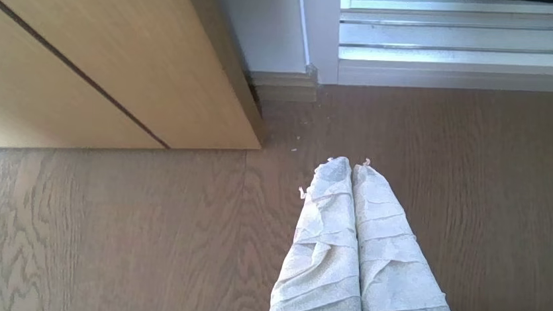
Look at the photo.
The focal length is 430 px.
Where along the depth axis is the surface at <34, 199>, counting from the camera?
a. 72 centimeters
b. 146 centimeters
a. 72 centimeters
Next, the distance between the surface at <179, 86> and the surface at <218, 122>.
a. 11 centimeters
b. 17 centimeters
a. 11 centimeters
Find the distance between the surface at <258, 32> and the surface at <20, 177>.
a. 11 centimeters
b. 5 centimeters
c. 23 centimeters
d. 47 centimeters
d. 47 centimeters
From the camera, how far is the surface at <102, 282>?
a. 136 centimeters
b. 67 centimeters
b. 67 centimeters
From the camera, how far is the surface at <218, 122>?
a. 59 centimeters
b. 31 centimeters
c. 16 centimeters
a. 59 centimeters
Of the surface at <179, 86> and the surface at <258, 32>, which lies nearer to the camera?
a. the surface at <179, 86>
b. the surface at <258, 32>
a. the surface at <179, 86>
